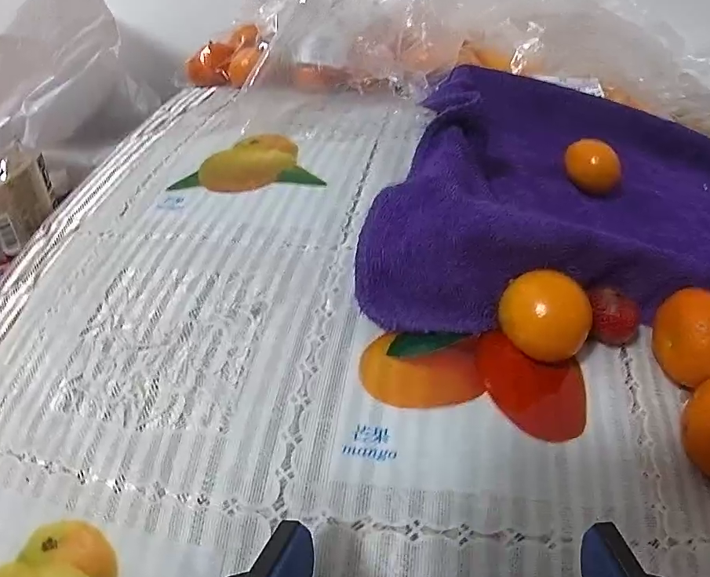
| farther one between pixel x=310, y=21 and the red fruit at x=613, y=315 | pixel x=310, y=21 |
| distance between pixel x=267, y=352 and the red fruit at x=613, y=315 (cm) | 13.1 |
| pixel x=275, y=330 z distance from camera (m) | 0.177 |
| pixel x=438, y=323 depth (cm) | 17.2 |
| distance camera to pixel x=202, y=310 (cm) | 18.5 |
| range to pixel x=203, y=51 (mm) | 363 |
